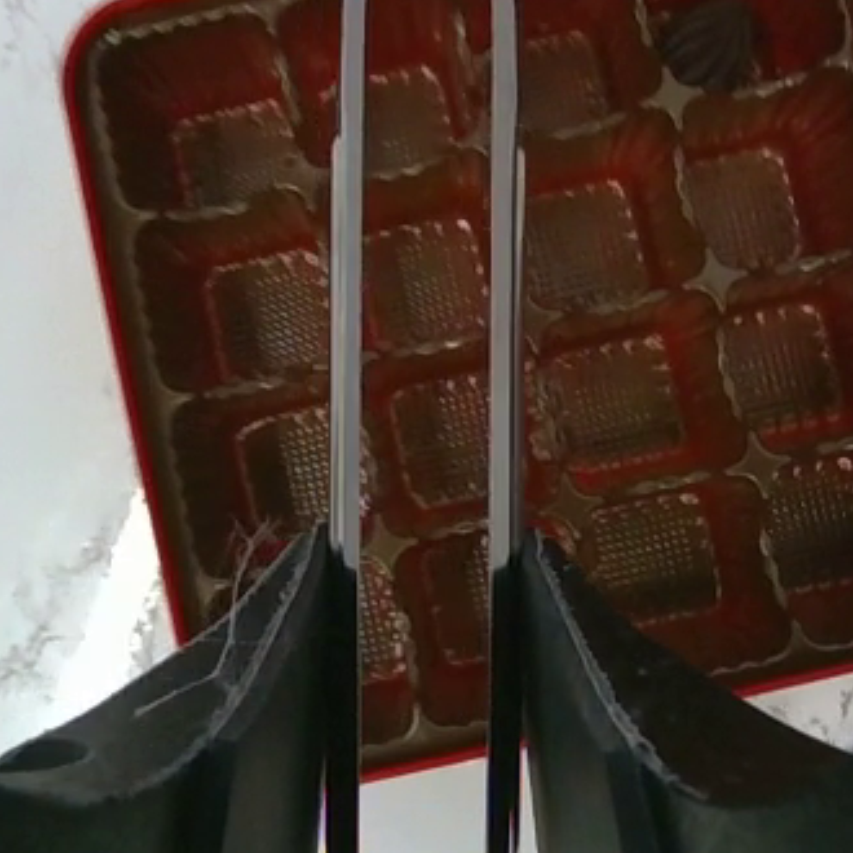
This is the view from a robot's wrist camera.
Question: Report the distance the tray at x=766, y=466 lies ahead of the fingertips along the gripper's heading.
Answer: 5.6cm

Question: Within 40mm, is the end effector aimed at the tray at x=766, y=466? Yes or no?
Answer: No

